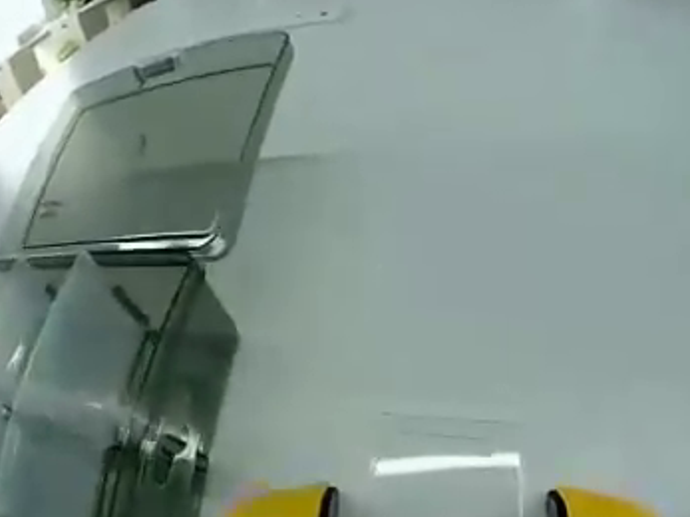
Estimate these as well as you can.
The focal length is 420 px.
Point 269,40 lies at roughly 19 cm from the camera.
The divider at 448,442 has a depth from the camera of 12 cm.
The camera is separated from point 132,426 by 9 cm.
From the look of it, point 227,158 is 16 cm from the camera.
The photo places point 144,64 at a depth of 21 cm.
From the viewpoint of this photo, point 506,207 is 19 cm away.
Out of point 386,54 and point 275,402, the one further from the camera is point 386,54.
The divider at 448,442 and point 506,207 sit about 11 cm from each other.
